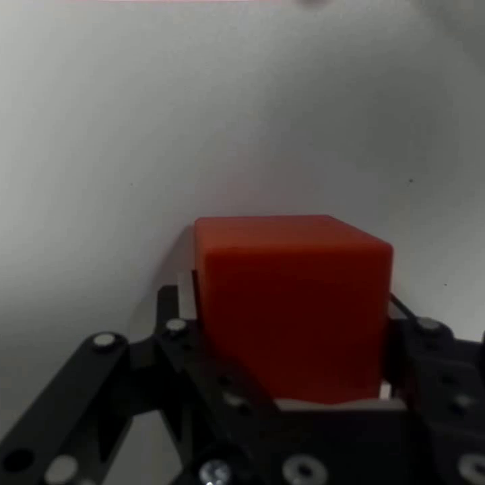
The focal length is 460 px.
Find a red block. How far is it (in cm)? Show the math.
Position in the image: (293, 270)
Edges: (200, 309), (386, 309)
Apparent span = 386 − 200 = 186 px
Real span ≈ 5.3 cm
Depth = focal length × real span / apparent span = 460 × 5.3 / 186 = 13.1 cm
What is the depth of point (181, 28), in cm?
16.7
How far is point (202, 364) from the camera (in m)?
0.104
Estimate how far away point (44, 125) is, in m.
0.170
